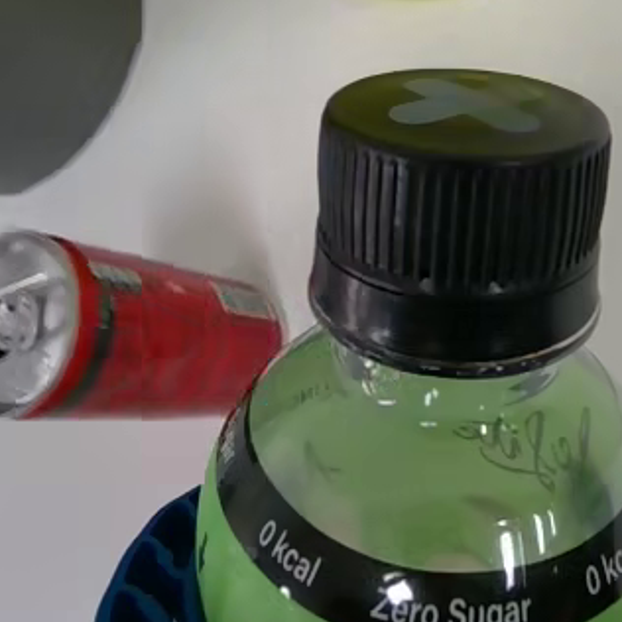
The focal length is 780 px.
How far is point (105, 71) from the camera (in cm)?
34.7
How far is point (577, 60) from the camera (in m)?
0.27
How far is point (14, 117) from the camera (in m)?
0.32
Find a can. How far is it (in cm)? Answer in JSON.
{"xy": [111, 327], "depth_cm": 21.1}
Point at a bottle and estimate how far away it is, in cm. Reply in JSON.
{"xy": [435, 528], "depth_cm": 9.5}
